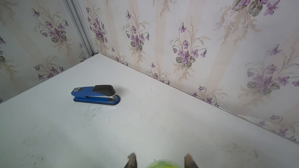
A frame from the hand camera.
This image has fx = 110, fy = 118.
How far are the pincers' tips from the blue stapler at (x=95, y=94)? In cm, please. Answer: It's 34.2 cm.
